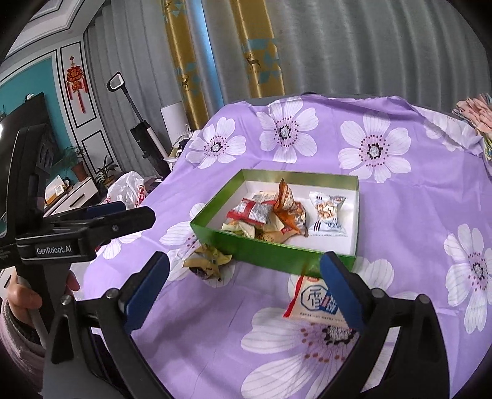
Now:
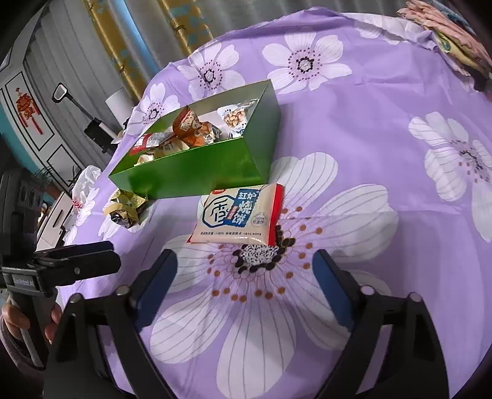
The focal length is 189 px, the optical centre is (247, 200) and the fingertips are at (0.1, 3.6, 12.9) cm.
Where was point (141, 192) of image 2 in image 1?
[222, 249]
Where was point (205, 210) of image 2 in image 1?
[302, 294]
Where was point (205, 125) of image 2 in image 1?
[300, 207]
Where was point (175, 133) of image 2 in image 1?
[274, 209]
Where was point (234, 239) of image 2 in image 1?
[326, 322]
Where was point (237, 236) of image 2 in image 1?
[330, 320]
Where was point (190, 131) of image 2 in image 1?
[286, 210]
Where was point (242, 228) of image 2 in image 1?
[334, 315]
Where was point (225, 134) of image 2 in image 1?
[312, 218]
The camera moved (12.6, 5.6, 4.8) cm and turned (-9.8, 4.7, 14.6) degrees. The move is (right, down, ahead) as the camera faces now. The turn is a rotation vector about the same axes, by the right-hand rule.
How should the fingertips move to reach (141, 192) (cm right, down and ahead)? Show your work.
Same point in image 1: (222, 249)
Lens distortion: too large to triangulate
Estimated depth ≈ 27.7 cm
Right of the camera ≈ -17.5 cm
Down from the camera ≈ -1.3 cm
Offset = (right, down, depth) − fingertips = (-17.5, -1.3, 27.7) − (0.1, 3.6, 12.9) = (-17.6, -4.9, 14.8) cm
Would closing now pinch that exact spot? no
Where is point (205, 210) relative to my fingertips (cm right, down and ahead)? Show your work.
Same point in image 1: (302, 294)
Lens distortion: too large to triangulate
Estimated depth ≈ 20.1 cm
Right of the camera = (x − centre x) × depth / focal length = (205 − 247) × 20.1 / 189 = -4.5 cm
Down from the camera = (y − centre y) × depth / focal length = (210 − 200) × 20.1 / 189 = 1.1 cm
Offset = (right, down, depth) − fingertips = (-4.5, 1.1, 20.1) − (0.1, 3.6, 12.9) = (-4.6, -2.5, 7.2) cm
Would closing now pinch that exact spot? no
